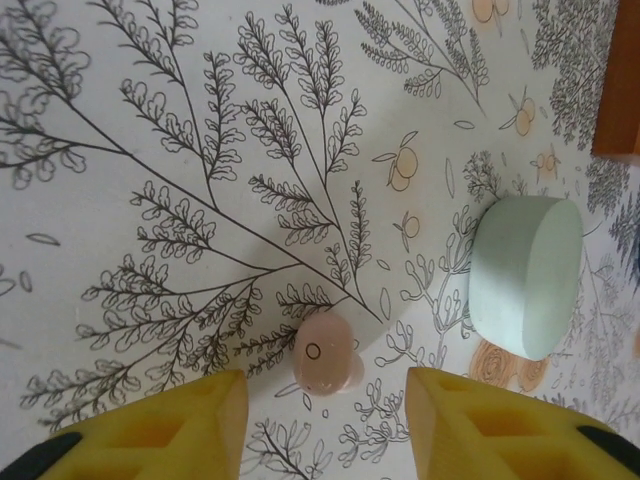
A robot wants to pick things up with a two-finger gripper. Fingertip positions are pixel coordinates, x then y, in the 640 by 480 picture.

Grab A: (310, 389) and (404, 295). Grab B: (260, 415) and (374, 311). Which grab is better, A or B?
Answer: B

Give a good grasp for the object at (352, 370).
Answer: [[265, 420], [375, 320]]

